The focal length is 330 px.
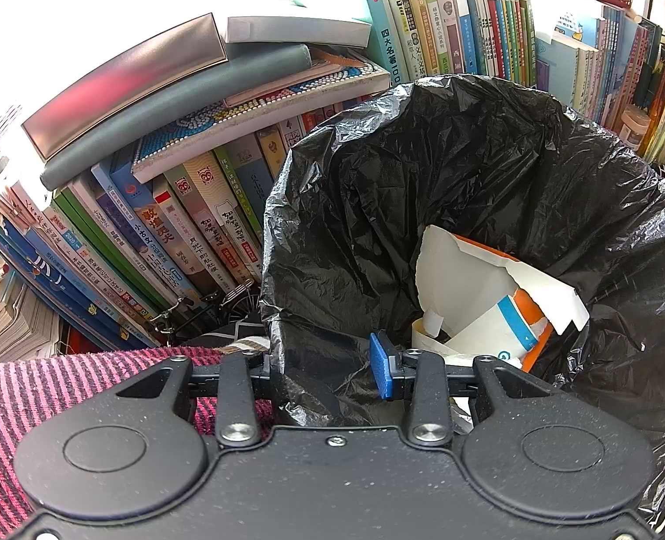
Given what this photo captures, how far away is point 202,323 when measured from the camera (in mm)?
334

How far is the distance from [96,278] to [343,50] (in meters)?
0.28

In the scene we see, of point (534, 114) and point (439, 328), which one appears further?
point (439, 328)

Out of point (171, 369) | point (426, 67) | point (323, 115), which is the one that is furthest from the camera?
point (426, 67)

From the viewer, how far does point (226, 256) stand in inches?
11.79

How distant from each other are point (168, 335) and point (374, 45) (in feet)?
1.12

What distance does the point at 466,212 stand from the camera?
0.27 metres

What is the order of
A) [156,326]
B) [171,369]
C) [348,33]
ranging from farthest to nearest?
[156,326] → [348,33] → [171,369]

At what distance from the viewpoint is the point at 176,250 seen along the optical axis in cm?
26.8

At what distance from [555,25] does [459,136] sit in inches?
8.55

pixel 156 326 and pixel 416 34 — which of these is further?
pixel 156 326

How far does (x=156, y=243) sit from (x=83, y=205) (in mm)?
75

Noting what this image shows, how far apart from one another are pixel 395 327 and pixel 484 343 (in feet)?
0.28

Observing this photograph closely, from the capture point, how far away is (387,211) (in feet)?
0.78

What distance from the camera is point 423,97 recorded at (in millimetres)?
184

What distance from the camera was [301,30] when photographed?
169 mm

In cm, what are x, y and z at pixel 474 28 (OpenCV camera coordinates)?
(14.0, -23.7, 23.2)

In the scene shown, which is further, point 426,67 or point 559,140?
point 426,67

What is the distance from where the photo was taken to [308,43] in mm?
181

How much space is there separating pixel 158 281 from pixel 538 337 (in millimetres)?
348

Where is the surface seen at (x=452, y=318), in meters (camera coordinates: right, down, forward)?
(0.117, 0.048, 0.301)

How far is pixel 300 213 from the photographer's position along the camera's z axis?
0.483ft

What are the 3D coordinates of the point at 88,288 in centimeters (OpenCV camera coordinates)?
(-21.6, 1.7, 23.0)
